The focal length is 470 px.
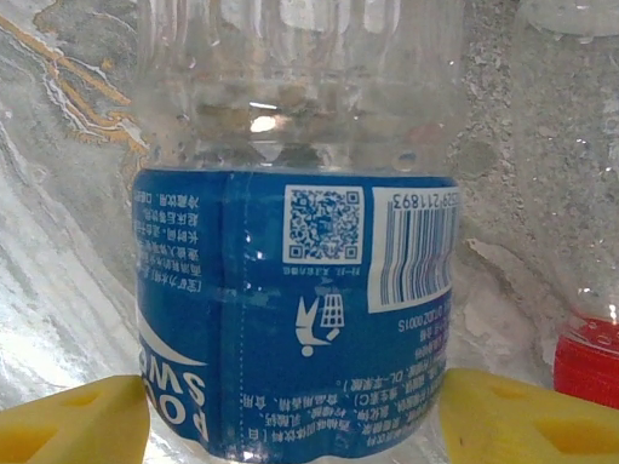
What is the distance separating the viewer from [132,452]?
0.086 meters

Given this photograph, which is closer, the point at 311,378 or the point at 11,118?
the point at 311,378

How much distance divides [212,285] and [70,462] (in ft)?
0.100

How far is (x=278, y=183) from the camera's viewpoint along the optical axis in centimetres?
6.8

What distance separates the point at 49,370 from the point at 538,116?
0.516 feet

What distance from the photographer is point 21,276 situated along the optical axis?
0.123 m

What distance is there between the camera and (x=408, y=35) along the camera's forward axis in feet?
0.427

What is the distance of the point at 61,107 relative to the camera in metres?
0.120

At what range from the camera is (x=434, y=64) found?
0.437 ft

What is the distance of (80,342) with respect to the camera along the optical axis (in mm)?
128

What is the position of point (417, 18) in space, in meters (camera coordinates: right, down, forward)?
(0.030, -0.059, 0.130)

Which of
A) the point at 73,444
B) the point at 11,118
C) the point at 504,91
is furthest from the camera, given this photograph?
the point at 504,91

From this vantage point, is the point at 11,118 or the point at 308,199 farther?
the point at 11,118

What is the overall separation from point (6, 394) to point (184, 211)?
0.318ft

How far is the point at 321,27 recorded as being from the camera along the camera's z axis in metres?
0.125

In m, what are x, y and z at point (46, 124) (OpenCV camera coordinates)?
(-0.069, -0.028, 0.120)

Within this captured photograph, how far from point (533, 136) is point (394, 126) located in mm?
44

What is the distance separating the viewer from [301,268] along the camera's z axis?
6.9cm

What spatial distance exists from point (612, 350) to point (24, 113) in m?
0.154

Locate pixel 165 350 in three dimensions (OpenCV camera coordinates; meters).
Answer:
(-0.024, 0.020, 0.078)

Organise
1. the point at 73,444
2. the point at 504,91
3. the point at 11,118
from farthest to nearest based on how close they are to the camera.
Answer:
the point at 504,91 > the point at 11,118 > the point at 73,444

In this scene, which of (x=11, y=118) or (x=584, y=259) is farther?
(x=584, y=259)
